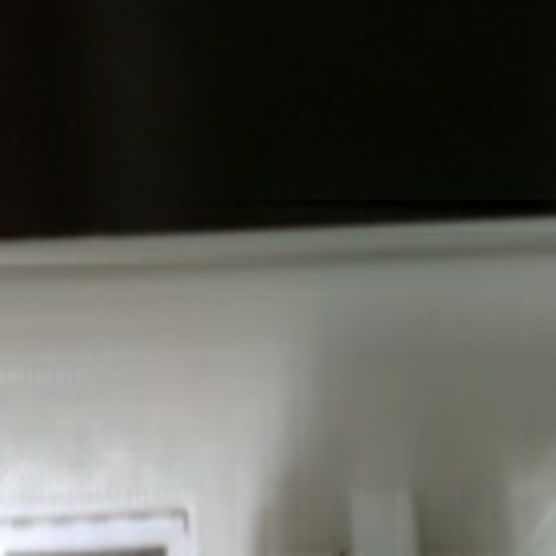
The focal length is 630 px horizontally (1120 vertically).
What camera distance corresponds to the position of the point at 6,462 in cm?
8.0

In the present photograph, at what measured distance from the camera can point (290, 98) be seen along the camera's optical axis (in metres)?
0.136

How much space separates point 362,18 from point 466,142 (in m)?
0.028

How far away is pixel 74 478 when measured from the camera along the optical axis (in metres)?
0.080

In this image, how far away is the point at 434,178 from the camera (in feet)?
0.454

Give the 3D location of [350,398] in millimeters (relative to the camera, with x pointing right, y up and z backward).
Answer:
(9, -8, -76)

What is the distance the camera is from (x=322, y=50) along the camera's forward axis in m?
0.134

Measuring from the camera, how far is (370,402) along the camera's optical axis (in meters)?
0.076

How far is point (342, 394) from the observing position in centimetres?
7.6

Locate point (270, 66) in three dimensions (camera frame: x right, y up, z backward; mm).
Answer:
(-2, 25, -134)

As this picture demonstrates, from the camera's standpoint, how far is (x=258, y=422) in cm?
7.8

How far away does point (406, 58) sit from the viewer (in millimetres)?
134

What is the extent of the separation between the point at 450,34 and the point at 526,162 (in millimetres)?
24

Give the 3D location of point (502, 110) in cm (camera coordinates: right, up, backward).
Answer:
(4.9, 2.1, -13.6)
